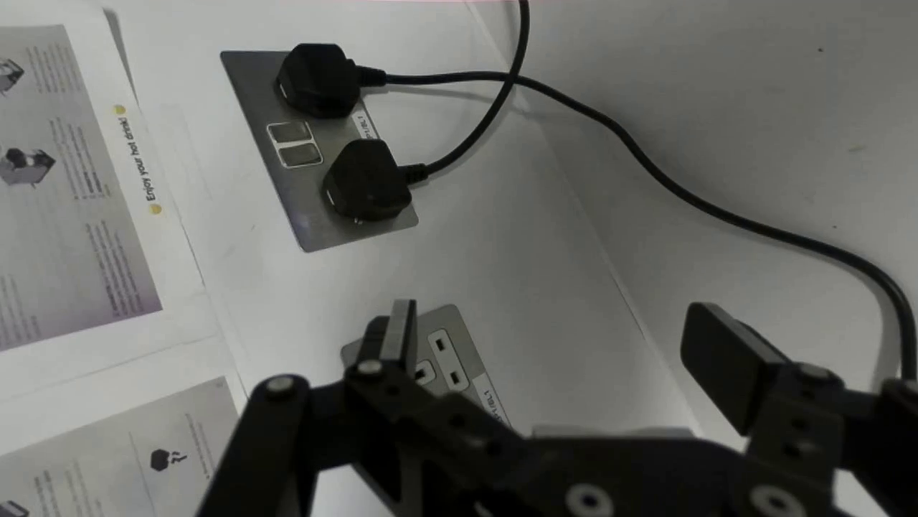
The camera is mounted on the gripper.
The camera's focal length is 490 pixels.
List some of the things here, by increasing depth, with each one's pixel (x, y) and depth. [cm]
1. black power plug: [365, 182]; 30.0 cm
2. black power plug: [318, 80]; 31.9 cm
3. black power cable: [414, 173]; 33.7 cm

